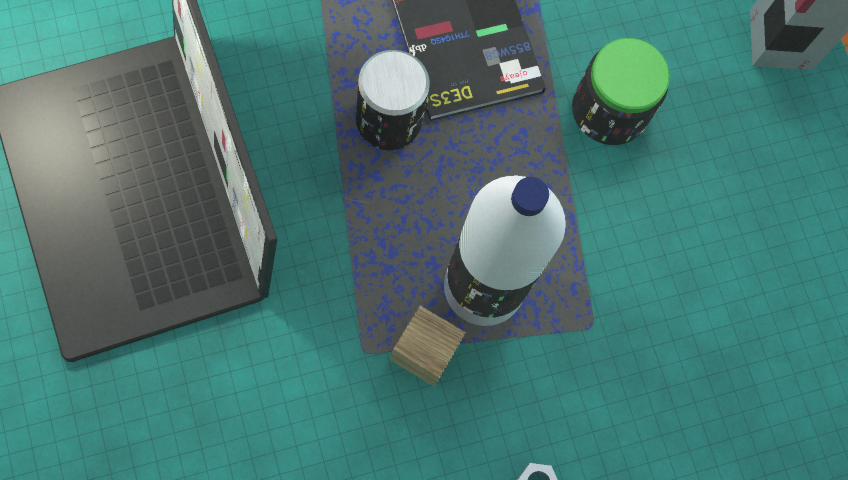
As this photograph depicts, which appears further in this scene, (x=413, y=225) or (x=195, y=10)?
(x=413, y=225)

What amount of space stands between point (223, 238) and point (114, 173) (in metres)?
0.139

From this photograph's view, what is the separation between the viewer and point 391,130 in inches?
50.63

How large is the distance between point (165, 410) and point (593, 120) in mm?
553

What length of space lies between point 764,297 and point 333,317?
0.475 meters

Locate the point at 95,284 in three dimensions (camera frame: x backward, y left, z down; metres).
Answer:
(-1.268, 0.344, 0.047)

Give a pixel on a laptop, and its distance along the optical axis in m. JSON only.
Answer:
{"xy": [137, 191], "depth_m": 1.299}

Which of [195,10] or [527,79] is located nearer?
[195,10]

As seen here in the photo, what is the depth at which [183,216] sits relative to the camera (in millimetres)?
1296

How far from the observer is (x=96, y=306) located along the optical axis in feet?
4.138

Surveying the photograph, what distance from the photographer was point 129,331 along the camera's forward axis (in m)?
1.256

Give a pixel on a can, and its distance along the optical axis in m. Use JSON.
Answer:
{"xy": [391, 99], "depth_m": 1.247}

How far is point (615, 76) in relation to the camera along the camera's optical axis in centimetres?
128.4

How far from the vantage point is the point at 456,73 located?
1366 millimetres

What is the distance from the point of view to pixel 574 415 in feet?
4.202

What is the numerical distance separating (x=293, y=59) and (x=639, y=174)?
41.2cm

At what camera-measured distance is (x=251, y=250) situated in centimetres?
123.4

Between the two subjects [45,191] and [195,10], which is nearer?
[195,10]

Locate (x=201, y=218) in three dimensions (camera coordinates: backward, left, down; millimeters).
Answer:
(-1298, 238, -23)
